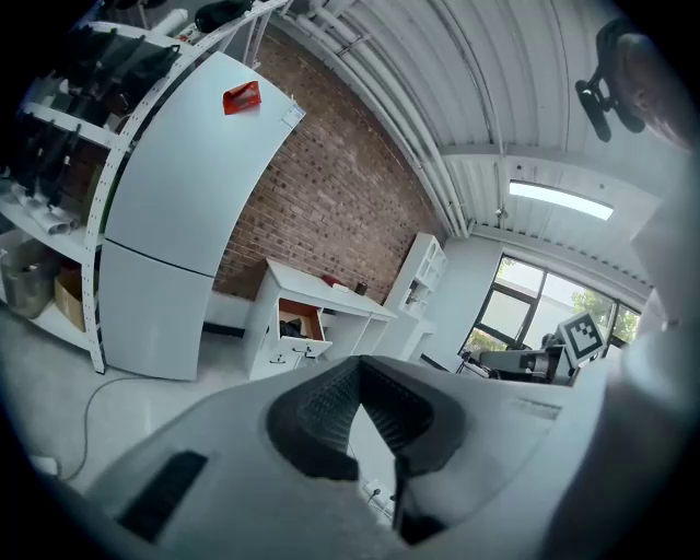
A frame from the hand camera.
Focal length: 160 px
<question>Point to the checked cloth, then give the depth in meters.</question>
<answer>can't see any checked cloth</answer>
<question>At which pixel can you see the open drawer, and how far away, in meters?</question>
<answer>(293, 330), 0.87 m</answer>
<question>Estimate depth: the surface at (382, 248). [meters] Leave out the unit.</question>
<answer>2.08</answer>
